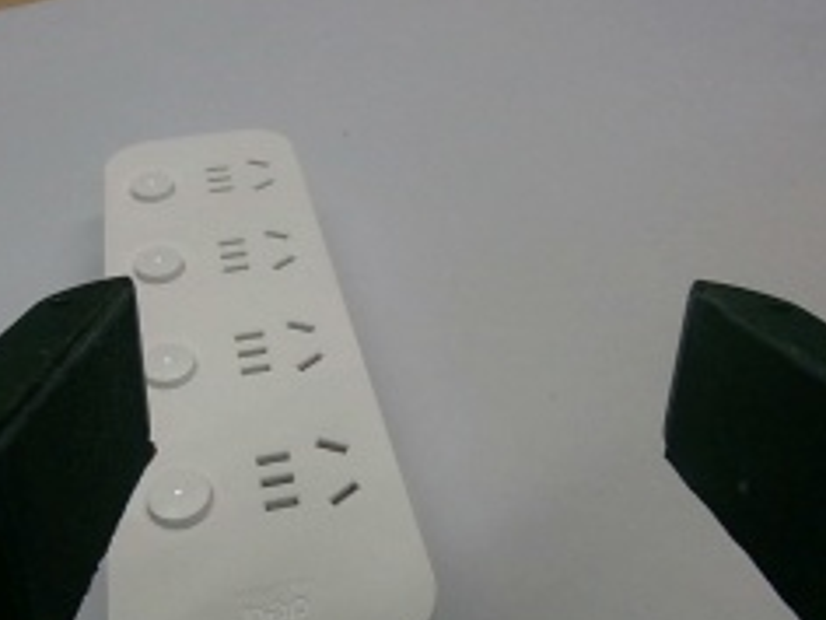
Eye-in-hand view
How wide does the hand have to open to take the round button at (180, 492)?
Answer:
~1.4 centimeters
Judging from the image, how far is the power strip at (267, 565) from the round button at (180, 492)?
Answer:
~2.7 centimeters
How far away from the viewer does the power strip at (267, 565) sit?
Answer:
~16.2 centimeters
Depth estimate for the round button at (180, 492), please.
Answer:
~17.2 centimeters
